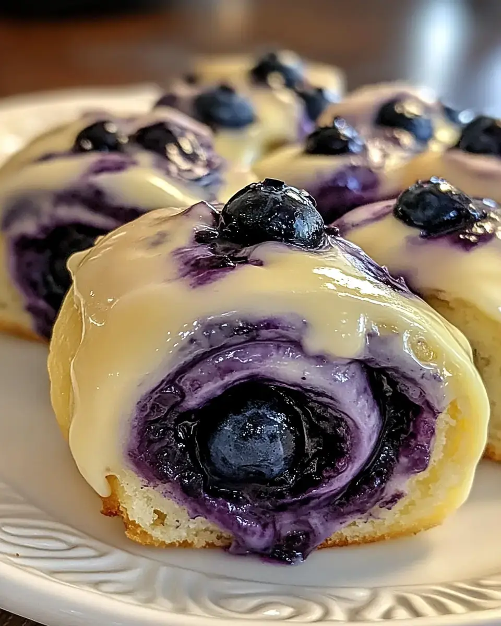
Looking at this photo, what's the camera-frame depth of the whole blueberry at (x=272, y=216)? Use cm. 18.1
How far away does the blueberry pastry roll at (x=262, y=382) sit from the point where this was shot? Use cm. 17.3
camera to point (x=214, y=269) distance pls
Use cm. 17.5
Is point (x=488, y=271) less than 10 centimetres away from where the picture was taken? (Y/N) N
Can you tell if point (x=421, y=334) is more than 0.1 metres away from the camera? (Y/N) Y
